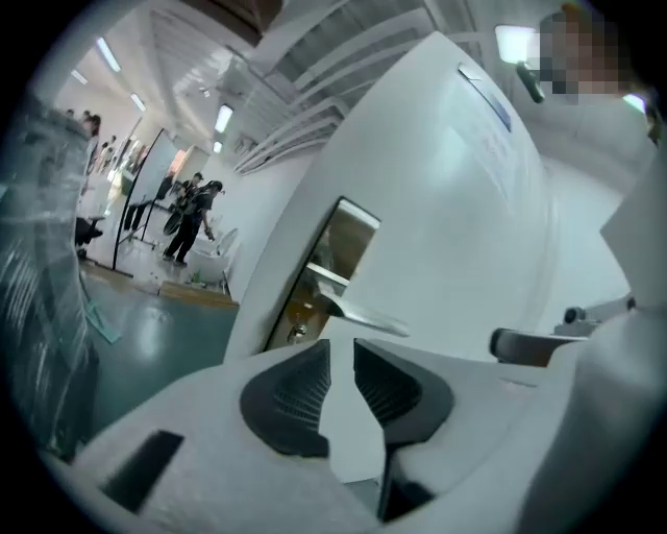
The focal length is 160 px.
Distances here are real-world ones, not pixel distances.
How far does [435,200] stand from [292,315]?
0.951ft

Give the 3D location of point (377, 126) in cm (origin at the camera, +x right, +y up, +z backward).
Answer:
(6.3, 21.3, -19.1)

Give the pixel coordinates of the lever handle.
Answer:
(367, 318)

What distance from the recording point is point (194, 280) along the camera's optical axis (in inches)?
86.20

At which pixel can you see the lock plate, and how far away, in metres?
[336,261], 0.207 metres

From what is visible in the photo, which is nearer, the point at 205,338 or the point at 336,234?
the point at 336,234

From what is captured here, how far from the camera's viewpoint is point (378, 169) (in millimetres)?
203

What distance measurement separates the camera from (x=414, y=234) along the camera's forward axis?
9.13 inches

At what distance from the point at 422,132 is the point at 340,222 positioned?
0.746ft

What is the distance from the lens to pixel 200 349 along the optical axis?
110.7 cm

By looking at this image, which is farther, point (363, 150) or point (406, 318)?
point (406, 318)

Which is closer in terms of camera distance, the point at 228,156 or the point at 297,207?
the point at 297,207

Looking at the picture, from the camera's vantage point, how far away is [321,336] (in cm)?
22.8

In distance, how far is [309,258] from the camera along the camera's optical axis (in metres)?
0.199

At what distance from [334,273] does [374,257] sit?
0.214 ft

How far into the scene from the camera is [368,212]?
0.209 metres

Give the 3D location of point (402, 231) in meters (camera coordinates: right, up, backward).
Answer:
(0.101, 0.053, -0.227)

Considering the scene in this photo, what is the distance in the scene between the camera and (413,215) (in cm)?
22.6

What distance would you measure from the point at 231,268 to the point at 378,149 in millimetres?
3147
